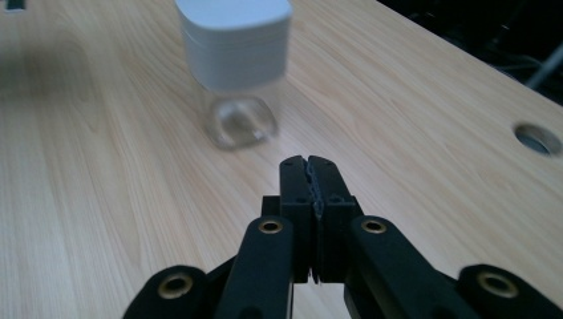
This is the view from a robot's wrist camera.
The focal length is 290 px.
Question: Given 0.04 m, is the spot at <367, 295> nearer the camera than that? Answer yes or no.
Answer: No

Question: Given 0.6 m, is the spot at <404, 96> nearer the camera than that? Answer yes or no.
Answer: Yes

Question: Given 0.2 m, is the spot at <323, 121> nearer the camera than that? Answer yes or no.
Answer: No

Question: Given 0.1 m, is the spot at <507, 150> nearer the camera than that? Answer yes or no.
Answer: No

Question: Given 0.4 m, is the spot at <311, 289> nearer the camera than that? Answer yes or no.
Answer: Yes

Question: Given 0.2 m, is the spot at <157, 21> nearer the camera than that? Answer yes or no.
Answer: No

